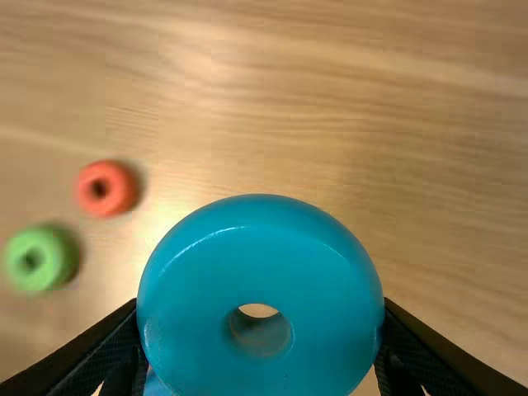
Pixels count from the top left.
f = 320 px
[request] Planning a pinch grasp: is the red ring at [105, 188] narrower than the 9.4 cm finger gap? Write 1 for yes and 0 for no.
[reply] 1
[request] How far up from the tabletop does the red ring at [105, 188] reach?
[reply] 2 cm
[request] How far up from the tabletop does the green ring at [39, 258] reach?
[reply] 2 cm
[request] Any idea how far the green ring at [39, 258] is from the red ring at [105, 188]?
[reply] 8 cm
